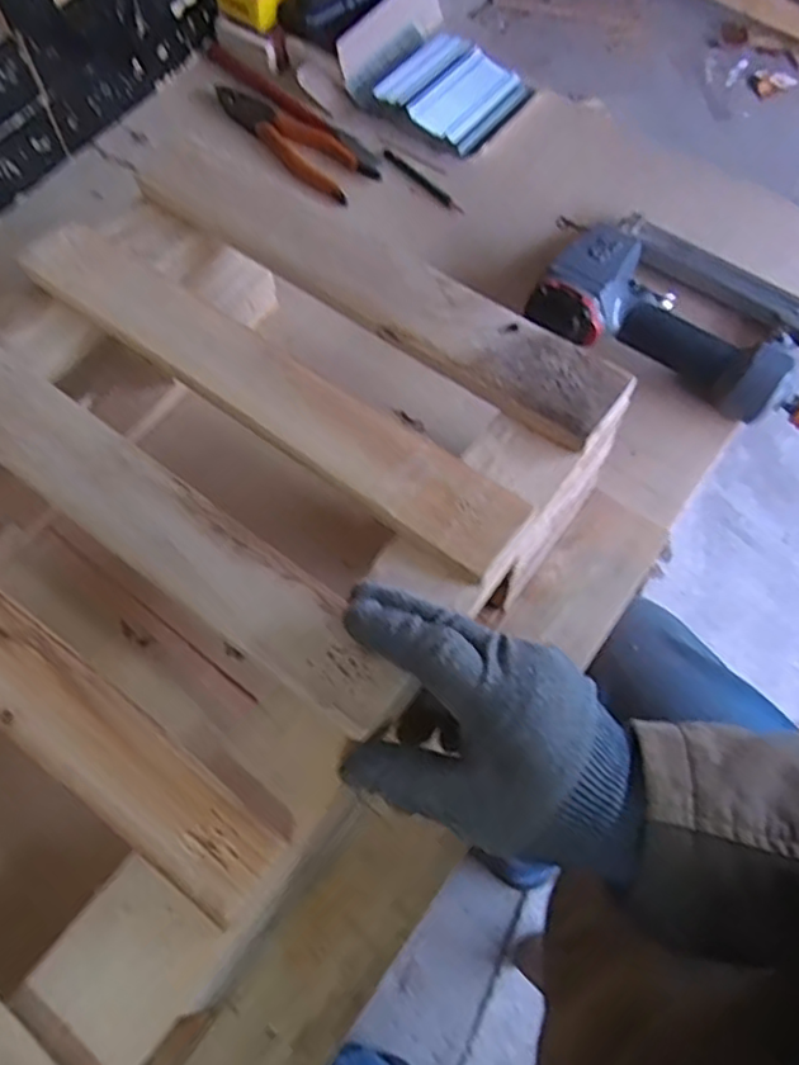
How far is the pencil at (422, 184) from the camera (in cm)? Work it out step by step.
Edge pixels: (383, 150), (459, 211)
True size parallel to the image plane ≈ 8.8 cm
Size in pixels = √((459 - 383)² + (211 - 150)²) = 97 px
Focal length ≈ 750 px
Depth = focal length × true size / size in pixels = 750 × 8.8 / 97 = 68.0 cm
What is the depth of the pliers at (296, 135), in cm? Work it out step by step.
Edge pixels: (221, 84), (372, 180)
True size parallel to the image plane ≈ 16.6 cm
Size in pixels = √((372 - 221)² + (180 - 84)²) = 179 px
Depth = focal length × true size / size in pixels = 750 × 16.6 / 179 = 69.6 cm
